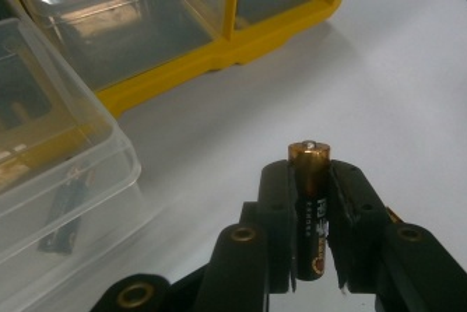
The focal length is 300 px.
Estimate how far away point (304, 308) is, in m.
0.192
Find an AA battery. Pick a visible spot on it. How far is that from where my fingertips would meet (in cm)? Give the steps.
Where the fingertips would meet: pixel (305, 188), depth ≈ 11.4 cm
AA battery: pixel (309, 160), depth ≈ 8.7 cm
Ahead = object depth - fingertip depth = 8.7 - 11.4 = -2.7 cm
Right of the fingertips ≈ -0.1 cm
Down from the fingertips ≈ -1.0 cm
Distance = sqrt(ahead^2 + right^2 + down^2) = sqrt((-2.7)^2 + (-0.1)^2 + (-1.0)^2) = 2.9 cm
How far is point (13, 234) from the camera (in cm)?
9.2
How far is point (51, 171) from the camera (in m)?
0.092
